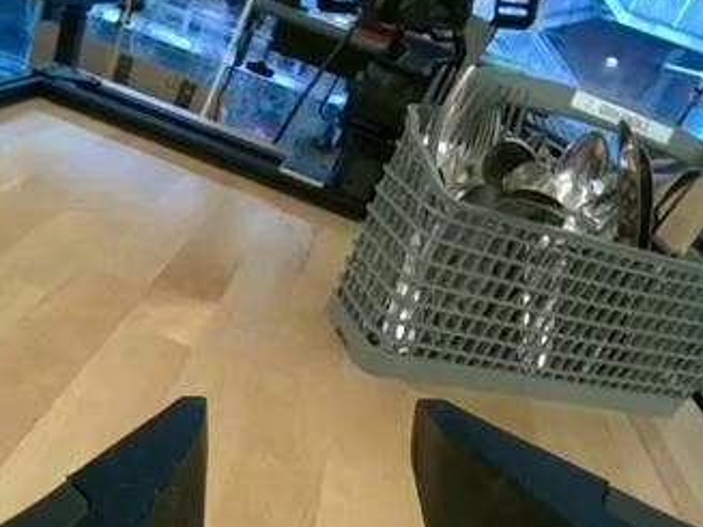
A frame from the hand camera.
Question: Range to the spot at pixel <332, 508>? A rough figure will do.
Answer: 35 centimetres.

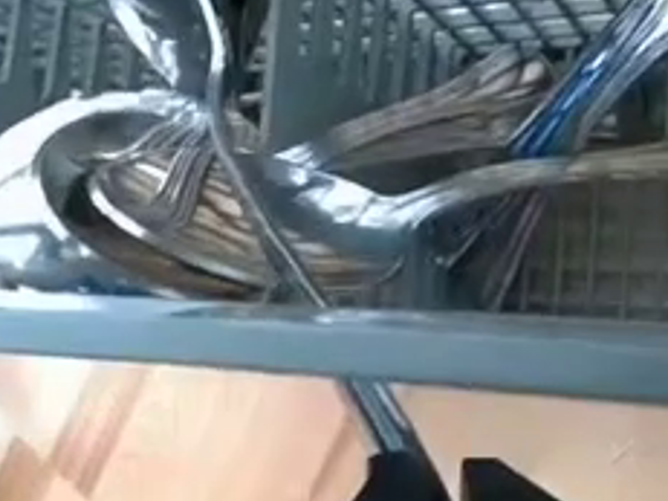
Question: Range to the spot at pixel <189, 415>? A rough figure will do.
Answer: 34 centimetres.

